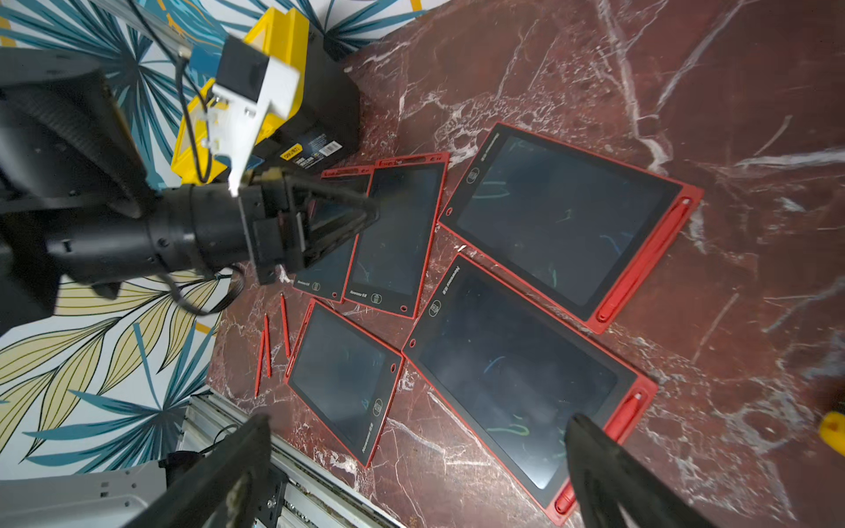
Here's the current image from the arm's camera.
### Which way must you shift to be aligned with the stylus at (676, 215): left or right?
Right.

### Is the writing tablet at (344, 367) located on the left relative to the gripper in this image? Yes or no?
Yes.

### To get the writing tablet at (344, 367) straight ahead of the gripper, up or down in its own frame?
Down.

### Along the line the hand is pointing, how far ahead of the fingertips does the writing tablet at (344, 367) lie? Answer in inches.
Roughly 10.4 inches.

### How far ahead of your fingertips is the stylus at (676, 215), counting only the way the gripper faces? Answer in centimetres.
Roughly 18.6 centimetres.

